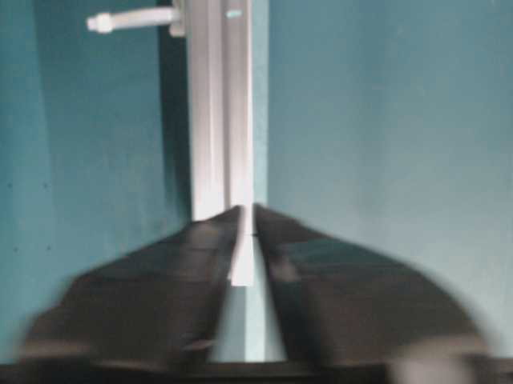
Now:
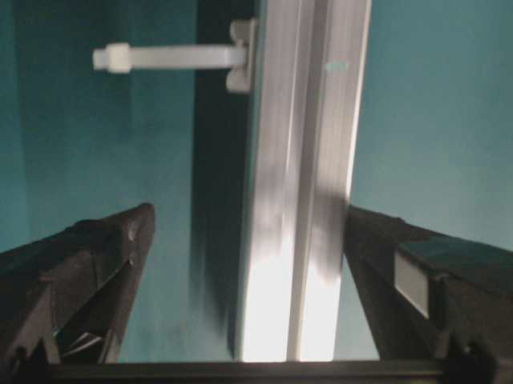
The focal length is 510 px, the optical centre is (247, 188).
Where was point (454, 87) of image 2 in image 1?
[331, 42]
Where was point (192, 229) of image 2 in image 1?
[165, 150]
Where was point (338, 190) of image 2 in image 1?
[244, 94]
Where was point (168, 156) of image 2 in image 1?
[145, 98]
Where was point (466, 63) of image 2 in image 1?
[336, 25]
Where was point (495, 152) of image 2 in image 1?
[364, 84]
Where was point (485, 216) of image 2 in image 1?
[363, 129]
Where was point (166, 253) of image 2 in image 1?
[148, 168]
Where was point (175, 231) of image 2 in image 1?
[153, 152]
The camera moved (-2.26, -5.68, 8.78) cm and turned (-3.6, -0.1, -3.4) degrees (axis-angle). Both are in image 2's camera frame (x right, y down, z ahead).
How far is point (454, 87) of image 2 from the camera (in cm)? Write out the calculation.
In image 1: (331, 42)
Lens distortion: small
Corrected for the turn = (331, 42) rotated by (3.6, 0.1, 3.4) degrees = (343, 12)
Shift in x = 343 - 454 = -111 px
Pixels from centre = 343 - 247 = 96 px
Depth = (focal length · move right - pixels from centre · move ahead) / shift = (510 · (-2.26) - 96 · 8.78) / (-111) = (-1152.6 - 842.88) / (-111) = -1995.48 / (-111) = 18.0 cm
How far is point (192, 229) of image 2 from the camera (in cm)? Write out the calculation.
In image 1: (165, 150)
Lens distortion: small
Corrected for the turn = (165, 150) rotated by (3.6, 0.1, 3.4) degrees = (169, 113)
Shift in y = 113 - 229 = -116 px
Pixels from centre = 113 - 188 = -75 px
Depth = (focal length · move down - pixels from centre · move ahead) / shift = (510 · (-5.68) - (-75) · 8.78) / (-116) = (-2896.8 - (-658.5)) / (-116) = -2238.3 / (-116) = 19.3 cm
